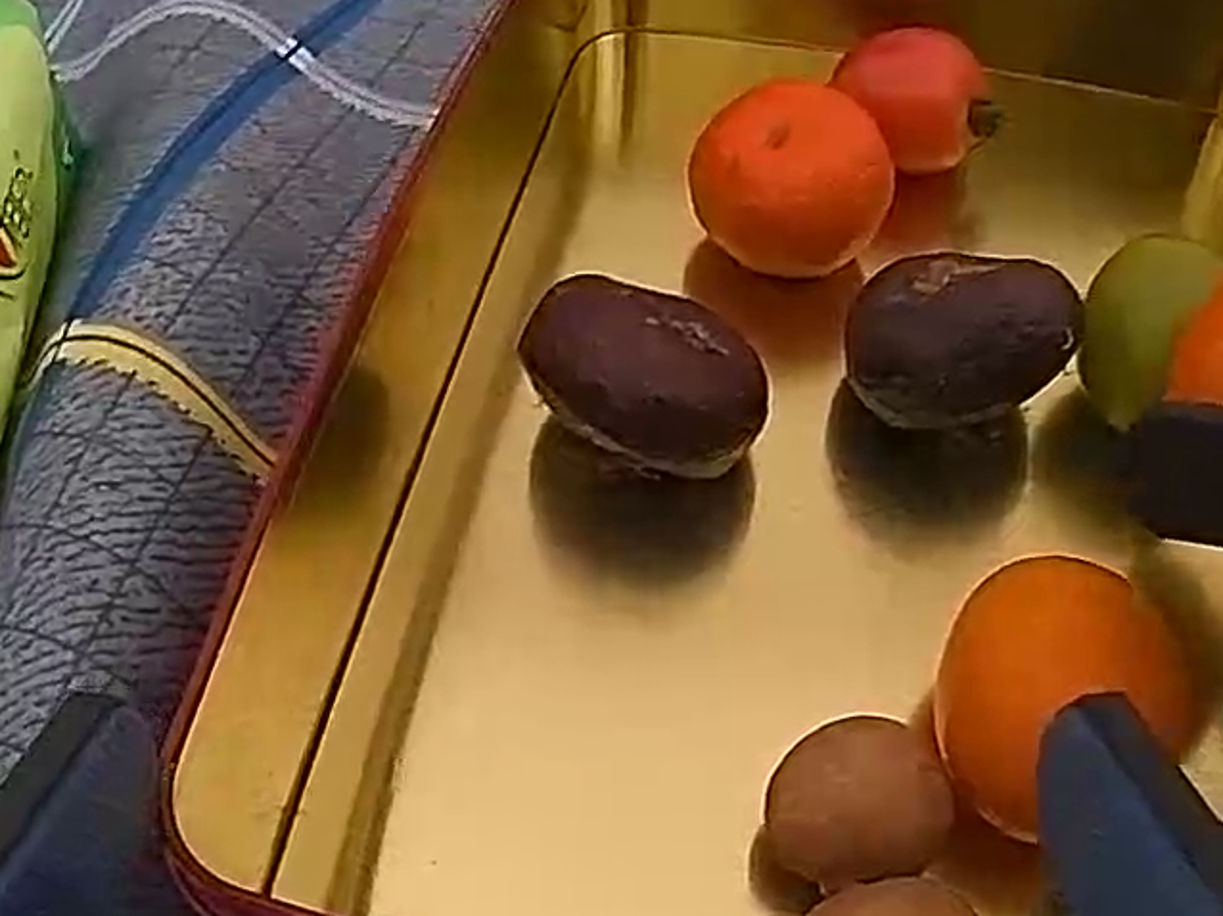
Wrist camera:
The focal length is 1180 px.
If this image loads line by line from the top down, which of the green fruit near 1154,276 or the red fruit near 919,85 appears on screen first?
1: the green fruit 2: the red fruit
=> 2
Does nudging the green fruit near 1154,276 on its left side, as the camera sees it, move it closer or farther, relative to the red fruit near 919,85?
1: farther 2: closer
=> 1
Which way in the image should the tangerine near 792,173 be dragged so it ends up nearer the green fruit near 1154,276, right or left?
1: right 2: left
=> 1
